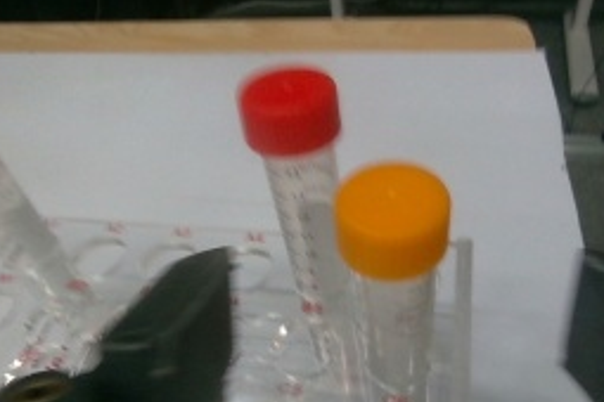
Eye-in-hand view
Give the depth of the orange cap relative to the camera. Approximately 0.091 meters.
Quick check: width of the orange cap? Approximately 0.019 meters.
